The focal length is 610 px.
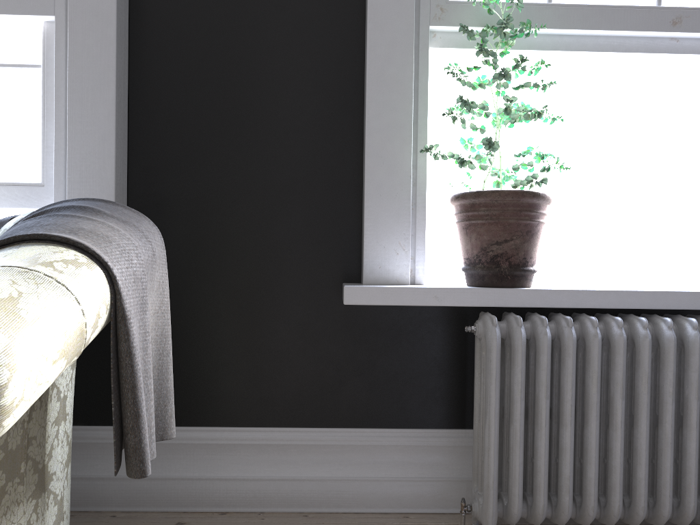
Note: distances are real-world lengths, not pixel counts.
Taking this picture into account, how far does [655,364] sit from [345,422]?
3.87ft

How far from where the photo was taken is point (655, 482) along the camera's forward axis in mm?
2172

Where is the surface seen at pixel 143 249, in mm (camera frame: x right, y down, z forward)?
(-434, -52, 1275)

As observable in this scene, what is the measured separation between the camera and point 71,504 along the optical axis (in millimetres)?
2378

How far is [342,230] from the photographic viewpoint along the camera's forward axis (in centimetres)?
243

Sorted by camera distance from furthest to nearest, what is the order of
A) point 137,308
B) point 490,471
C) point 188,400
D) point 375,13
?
point 188,400
point 375,13
point 490,471
point 137,308

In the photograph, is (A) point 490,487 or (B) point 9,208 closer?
(A) point 490,487

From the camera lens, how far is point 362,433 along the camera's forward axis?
2.44 m

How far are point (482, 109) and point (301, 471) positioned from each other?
1549mm

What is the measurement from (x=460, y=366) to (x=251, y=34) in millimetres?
1565

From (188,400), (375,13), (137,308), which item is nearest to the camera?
(137,308)

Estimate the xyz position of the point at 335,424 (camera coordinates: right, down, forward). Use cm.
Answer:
(-6, 60, 244)

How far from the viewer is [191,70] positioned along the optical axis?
2397 millimetres

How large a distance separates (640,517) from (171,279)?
1926 mm

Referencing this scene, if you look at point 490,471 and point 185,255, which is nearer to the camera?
point 490,471

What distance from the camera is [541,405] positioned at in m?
2.08

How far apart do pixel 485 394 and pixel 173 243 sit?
1330 millimetres

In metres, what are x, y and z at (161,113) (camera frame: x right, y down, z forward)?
(-0.74, -0.64, 2.40)

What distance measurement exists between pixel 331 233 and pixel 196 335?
674 millimetres

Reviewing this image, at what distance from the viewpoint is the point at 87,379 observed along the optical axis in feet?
7.91

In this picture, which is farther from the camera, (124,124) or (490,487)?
(124,124)

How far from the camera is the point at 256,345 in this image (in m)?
2.43

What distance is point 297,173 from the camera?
2.42 m
